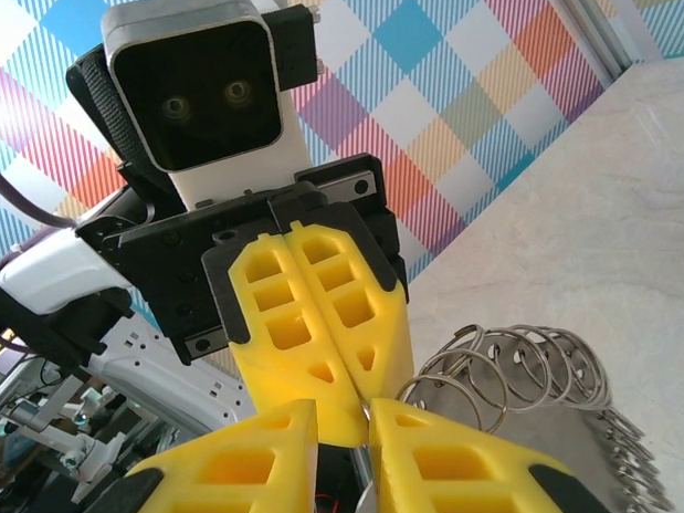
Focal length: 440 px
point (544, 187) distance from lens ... 675 mm
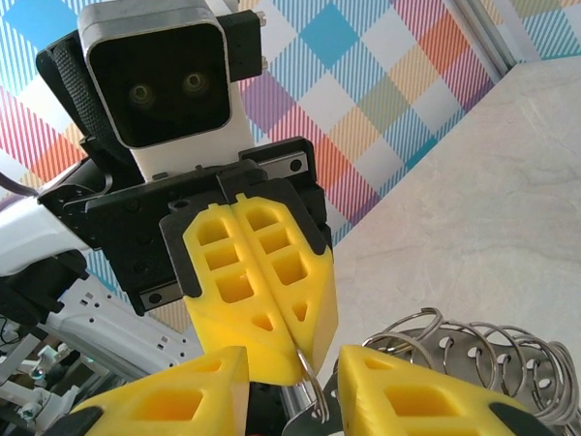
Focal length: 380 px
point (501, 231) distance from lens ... 500 mm
